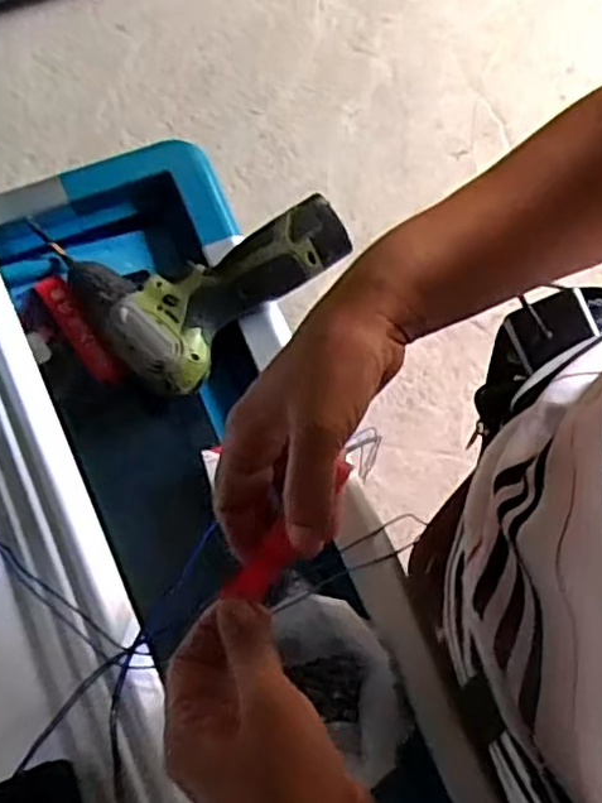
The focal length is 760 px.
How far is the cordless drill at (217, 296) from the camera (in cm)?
58.9
